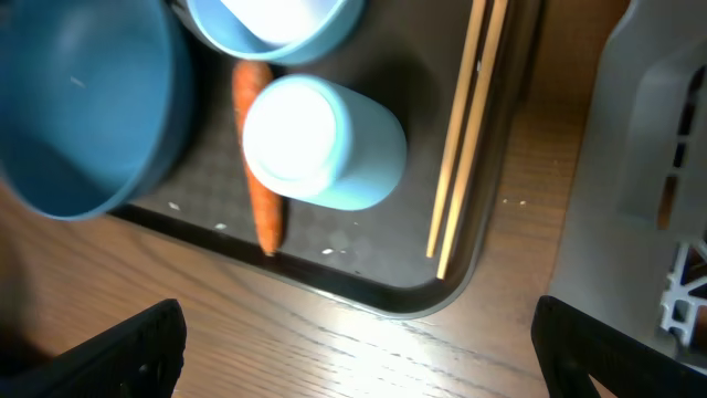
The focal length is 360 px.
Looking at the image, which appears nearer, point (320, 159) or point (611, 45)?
point (320, 159)

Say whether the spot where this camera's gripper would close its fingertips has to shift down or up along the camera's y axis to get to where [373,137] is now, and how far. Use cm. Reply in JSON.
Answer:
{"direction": "up", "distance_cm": 6.5}

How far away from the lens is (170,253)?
29.5cm

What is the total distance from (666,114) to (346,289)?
7.35 inches

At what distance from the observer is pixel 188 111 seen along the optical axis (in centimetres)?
26.4

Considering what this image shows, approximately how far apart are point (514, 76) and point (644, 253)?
0.380 ft

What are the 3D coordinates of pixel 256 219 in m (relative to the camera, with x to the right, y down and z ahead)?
(-0.064, 0.015, 0.245)

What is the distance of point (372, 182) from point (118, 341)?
0.144 metres

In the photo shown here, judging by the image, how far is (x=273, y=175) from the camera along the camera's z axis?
0.543ft

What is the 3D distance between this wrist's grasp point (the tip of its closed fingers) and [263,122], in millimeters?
108

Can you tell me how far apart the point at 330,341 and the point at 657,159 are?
208 mm

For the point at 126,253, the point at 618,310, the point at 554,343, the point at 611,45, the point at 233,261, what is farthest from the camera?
the point at 126,253

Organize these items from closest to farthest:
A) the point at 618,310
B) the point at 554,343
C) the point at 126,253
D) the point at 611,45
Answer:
the point at 554,343 → the point at 618,310 → the point at 611,45 → the point at 126,253

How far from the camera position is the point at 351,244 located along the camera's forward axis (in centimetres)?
24.2

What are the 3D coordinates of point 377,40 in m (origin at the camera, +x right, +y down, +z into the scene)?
(0.018, -0.104, 0.236)

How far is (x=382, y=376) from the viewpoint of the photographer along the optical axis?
0.237m

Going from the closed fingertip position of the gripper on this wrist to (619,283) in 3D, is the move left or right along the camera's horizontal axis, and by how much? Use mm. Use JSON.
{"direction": "right", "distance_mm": 116}

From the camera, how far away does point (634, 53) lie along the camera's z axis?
0.154 metres

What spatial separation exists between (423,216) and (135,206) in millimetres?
244

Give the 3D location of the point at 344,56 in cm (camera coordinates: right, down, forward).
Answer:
(-0.4, -9.6, 24.3)

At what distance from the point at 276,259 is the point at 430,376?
12.9cm

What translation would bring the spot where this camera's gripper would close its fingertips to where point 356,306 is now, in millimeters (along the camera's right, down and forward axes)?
(4, 38, 146)

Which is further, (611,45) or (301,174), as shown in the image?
(611,45)

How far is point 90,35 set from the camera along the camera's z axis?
31.1 centimetres

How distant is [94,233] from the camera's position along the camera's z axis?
0.323 metres

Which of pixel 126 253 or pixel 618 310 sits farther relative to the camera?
pixel 126 253

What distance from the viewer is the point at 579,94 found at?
0.656 ft
